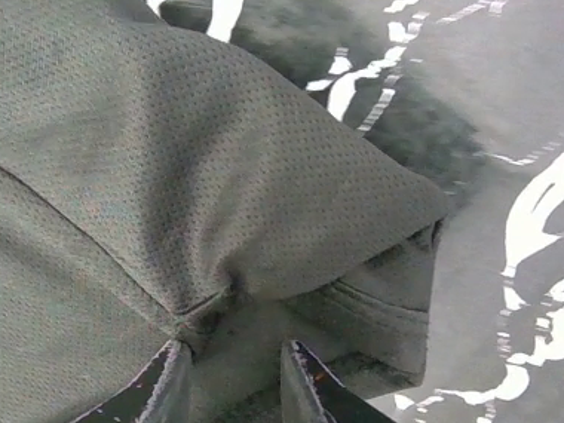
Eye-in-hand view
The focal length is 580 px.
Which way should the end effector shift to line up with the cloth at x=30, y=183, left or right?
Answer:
Left
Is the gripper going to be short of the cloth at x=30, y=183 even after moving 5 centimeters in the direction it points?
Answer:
No
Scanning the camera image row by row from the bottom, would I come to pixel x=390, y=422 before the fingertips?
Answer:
Yes
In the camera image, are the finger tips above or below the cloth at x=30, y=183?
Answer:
Below
